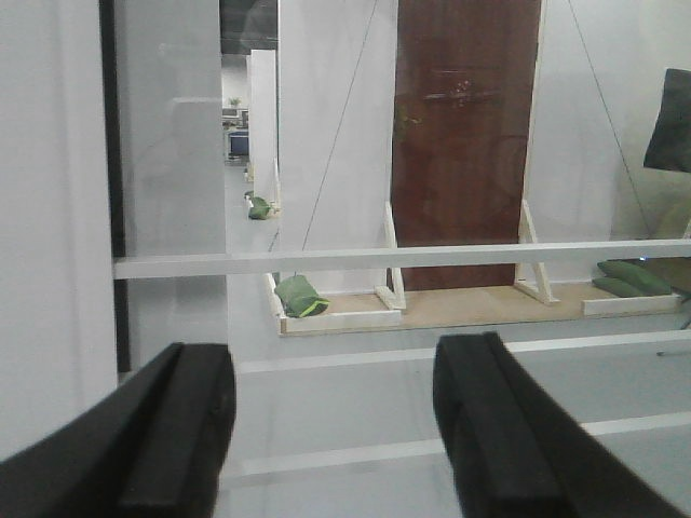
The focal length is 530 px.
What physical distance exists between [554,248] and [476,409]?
30.5cm

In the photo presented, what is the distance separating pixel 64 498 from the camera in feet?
0.219

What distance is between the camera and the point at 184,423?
91mm

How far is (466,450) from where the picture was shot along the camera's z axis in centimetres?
9.0

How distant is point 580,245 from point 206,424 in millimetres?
341

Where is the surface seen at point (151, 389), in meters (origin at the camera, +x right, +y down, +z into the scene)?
(-0.033, 0.028, 0.098)

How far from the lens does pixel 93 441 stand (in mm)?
81

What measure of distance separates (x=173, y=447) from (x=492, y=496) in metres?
0.049

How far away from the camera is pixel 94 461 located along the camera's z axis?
0.246ft

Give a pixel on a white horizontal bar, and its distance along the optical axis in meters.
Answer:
(400, 258), 0.347 meters

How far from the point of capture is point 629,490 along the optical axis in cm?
7.2

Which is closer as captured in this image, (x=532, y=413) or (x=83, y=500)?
(x=83, y=500)

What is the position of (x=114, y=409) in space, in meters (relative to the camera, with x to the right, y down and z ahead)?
(-0.037, 0.029, 0.091)

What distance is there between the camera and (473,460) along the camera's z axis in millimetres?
86

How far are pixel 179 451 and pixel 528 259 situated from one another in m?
0.324

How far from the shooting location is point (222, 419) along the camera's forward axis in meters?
0.104
